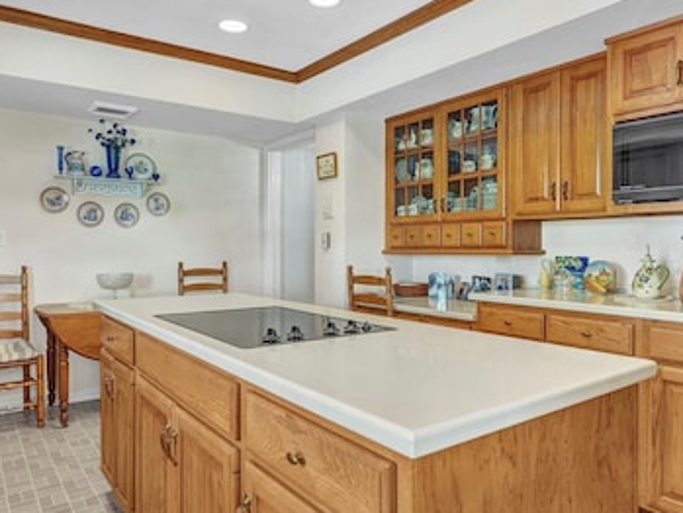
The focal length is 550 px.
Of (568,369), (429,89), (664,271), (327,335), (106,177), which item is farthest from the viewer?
(106,177)

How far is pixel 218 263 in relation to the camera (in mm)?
4676

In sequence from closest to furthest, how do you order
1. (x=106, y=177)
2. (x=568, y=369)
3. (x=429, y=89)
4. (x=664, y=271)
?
(x=568, y=369) < (x=664, y=271) < (x=429, y=89) < (x=106, y=177)

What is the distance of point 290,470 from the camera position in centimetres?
110

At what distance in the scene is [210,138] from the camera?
14.9 ft

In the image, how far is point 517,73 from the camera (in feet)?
9.75

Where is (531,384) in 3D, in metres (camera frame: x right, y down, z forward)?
(0.36, 0.24, 1.05)

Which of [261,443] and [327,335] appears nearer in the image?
[261,443]

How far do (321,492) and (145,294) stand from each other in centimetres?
359

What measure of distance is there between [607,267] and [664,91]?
99cm

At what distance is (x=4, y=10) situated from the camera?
9.24 ft

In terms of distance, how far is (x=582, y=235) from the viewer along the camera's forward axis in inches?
124

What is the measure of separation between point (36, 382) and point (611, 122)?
3583 millimetres

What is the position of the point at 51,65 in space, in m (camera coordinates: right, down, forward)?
(-1.62, -1.06, 3.02)

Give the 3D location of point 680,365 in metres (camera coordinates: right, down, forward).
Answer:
(1.30, 0.42, 2.14)

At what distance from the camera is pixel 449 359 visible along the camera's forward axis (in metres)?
1.29

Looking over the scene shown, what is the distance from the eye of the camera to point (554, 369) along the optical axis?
118cm

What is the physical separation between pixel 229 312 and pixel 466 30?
5.80ft

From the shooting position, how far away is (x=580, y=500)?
1092 millimetres

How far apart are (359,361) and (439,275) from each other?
2.80 meters

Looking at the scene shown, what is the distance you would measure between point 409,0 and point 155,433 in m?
2.30

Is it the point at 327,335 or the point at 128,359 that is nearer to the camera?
the point at 327,335
